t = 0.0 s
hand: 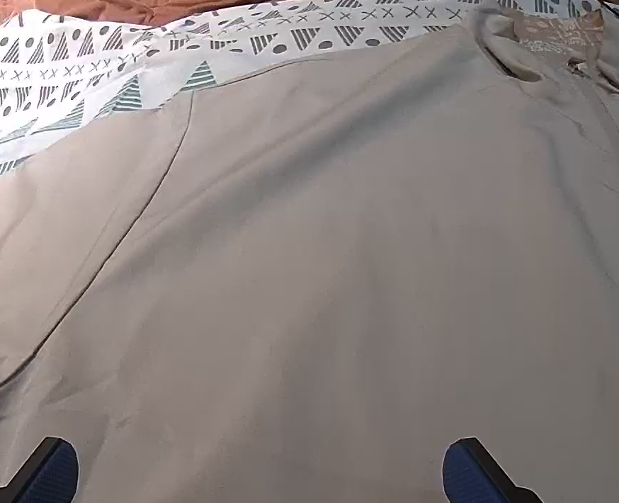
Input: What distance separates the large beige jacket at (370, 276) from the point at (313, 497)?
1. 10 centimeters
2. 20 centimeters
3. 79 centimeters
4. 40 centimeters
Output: 1. 10 centimeters
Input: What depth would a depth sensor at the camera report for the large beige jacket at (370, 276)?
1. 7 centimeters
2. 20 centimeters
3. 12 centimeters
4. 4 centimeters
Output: 2. 20 centimeters
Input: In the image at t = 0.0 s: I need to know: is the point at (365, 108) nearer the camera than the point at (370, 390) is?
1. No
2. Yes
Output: 1. No
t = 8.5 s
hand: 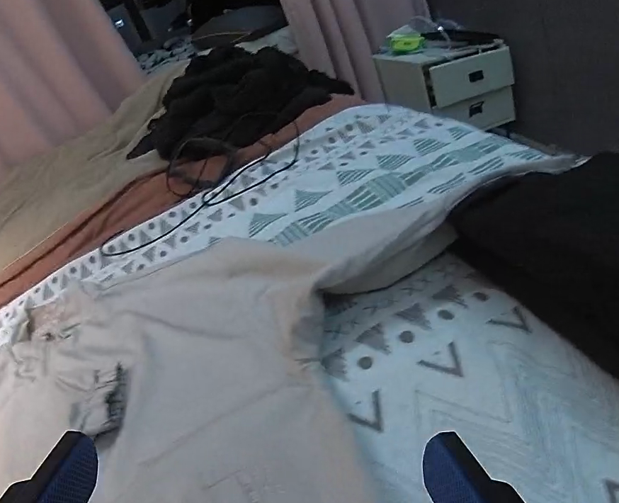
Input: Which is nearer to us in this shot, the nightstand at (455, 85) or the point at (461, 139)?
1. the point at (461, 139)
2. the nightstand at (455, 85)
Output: 1. the point at (461, 139)
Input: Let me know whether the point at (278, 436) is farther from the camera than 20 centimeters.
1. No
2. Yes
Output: 2. Yes
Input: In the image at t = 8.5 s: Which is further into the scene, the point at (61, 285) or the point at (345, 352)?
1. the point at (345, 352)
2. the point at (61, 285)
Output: 2. the point at (61, 285)
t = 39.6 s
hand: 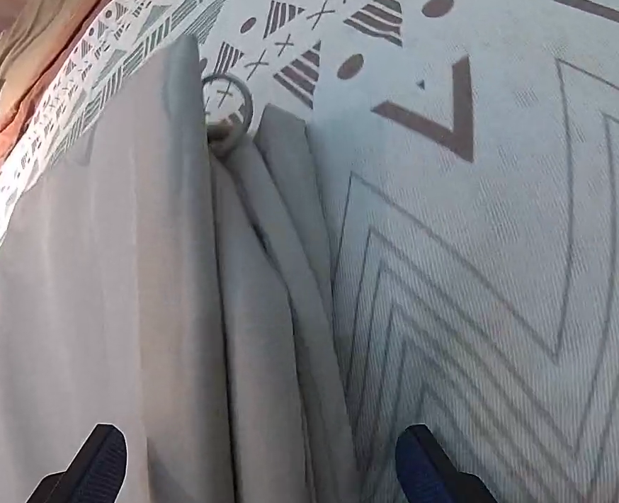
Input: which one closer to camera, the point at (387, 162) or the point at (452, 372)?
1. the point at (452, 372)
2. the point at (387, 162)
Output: 1. the point at (452, 372)
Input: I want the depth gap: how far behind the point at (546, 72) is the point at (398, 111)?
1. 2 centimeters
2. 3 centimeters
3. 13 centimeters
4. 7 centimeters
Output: 2. 3 centimeters
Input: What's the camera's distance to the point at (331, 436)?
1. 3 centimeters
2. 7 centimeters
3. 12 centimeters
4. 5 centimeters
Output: 3. 12 centimeters
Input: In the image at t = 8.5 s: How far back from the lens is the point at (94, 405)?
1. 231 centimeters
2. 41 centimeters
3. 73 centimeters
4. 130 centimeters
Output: 2. 41 centimeters
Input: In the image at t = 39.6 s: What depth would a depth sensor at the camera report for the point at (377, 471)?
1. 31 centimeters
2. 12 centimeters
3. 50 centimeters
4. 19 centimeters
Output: 2. 12 centimeters
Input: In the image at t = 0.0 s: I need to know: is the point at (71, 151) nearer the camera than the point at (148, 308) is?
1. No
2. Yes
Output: 1. No
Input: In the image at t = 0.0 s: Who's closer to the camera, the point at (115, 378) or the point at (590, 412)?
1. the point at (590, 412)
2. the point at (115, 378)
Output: 1. the point at (590, 412)
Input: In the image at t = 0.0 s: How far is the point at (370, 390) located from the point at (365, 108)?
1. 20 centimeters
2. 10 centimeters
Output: 1. 20 centimeters
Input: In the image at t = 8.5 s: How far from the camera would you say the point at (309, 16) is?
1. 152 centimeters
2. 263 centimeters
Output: 1. 152 centimeters
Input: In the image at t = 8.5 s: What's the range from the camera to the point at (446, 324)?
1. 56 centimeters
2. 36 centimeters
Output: 2. 36 centimeters
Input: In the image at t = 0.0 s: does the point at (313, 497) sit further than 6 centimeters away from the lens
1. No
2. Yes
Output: 2. Yes
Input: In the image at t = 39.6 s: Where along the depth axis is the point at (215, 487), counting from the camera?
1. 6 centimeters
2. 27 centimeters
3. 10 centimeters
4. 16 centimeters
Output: 3. 10 centimeters
